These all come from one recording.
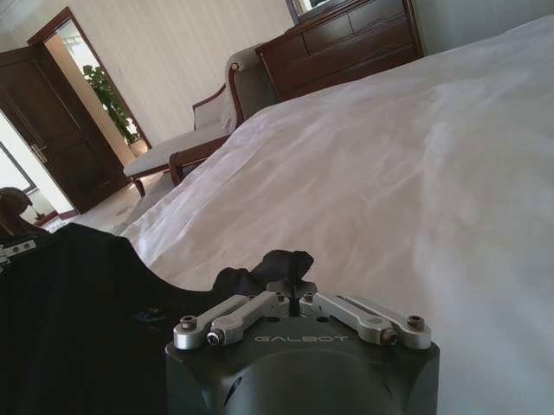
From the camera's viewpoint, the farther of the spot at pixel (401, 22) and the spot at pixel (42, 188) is the spot at pixel (42, 188).
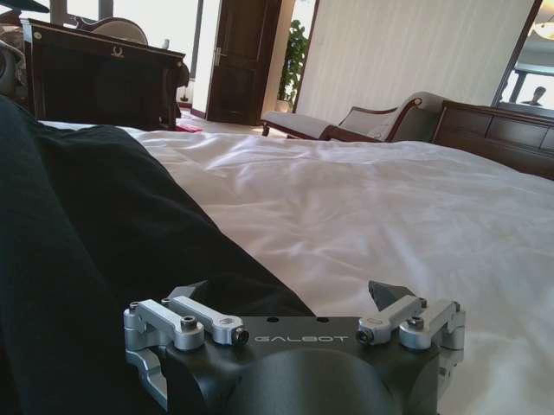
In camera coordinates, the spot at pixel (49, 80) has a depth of 2.6 meters.
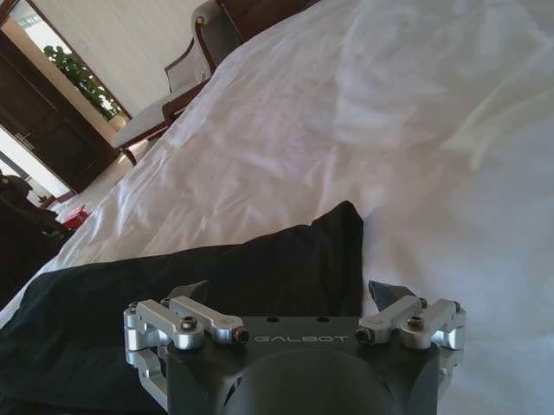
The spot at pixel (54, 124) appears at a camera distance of 4.5 meters.
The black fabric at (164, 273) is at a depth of 0.4 meters.
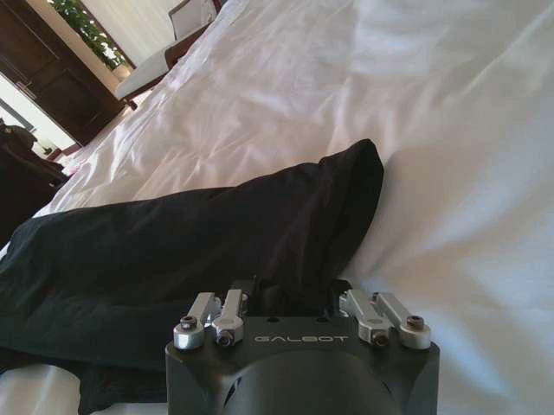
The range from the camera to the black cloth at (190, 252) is 0.3 meters.
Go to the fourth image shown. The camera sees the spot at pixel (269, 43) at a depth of 0.6 meters.
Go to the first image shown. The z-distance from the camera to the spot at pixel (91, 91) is 4.6 meters.
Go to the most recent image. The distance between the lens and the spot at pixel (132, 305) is 0.3 meters.
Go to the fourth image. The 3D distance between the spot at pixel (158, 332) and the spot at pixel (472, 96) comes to 0.3 meters.
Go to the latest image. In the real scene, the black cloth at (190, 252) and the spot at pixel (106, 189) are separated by 0.3 meters, point to point.
